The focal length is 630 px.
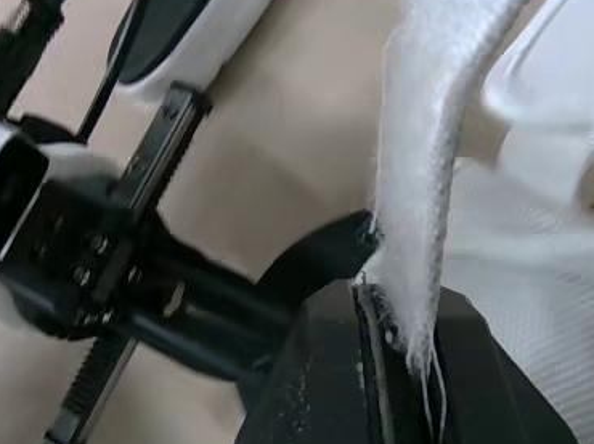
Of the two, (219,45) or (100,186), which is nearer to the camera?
(100,186)

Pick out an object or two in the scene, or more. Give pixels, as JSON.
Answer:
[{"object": "white strap", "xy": [451, 122]}]

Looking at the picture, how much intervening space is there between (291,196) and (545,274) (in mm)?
112

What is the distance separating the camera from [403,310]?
0.241ft

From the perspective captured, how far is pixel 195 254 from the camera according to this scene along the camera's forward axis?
189mm

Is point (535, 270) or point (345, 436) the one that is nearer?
point (345, 436)

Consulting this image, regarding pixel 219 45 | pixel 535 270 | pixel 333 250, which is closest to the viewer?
pixel 535 270

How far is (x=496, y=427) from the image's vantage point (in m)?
0.060

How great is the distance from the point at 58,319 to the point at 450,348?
0.131 m

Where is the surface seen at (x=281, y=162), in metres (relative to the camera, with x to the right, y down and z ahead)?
(-0.006, -0.023, 0.248)

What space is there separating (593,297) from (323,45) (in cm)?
16.2

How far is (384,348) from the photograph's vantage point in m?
0.069

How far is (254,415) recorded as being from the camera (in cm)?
6.7

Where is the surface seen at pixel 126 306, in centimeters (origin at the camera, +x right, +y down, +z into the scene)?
(-4.9, 2.5, 18.2)

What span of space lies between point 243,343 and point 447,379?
0.390ft

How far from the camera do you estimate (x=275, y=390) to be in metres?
0.067

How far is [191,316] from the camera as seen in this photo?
182 mm

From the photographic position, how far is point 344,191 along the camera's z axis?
22.0 centimetres
